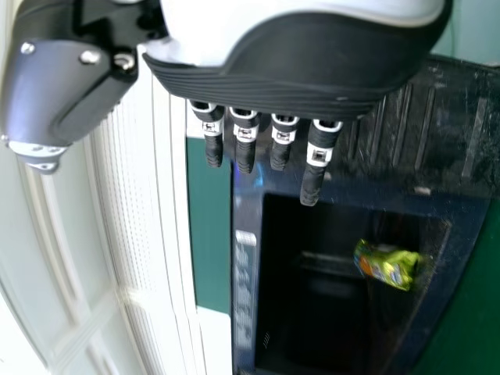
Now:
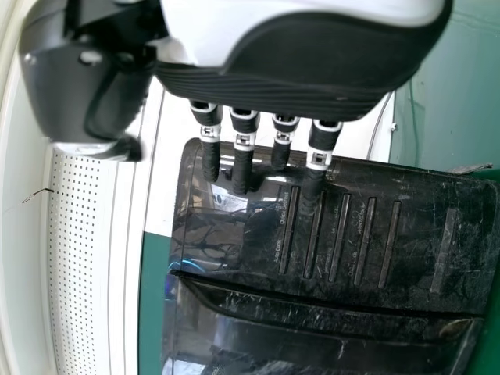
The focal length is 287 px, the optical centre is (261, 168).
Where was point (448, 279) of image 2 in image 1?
[478, 165]
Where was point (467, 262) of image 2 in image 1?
[496, 151]
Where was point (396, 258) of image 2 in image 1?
[431, 142]
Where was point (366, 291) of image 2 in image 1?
[404, 172]
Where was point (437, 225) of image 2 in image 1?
[469, 112]
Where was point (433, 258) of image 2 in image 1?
[464, 144]
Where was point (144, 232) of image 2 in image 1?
[186, 136]
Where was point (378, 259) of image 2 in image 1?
[414, 142]
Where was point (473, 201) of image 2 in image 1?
out of view
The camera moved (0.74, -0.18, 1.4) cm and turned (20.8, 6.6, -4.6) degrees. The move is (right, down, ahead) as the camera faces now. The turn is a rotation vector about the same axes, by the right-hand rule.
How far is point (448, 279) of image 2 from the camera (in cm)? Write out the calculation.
In image 1: (478, 165)
Lens distortion: too large to triangulate
Depth by eye ≈ 14.4 cm
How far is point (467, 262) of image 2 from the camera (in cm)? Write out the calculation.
In image 1: (496, 151)
Lens distortion: too large to triangulate
Depth by eye ≈ 14.3 cm
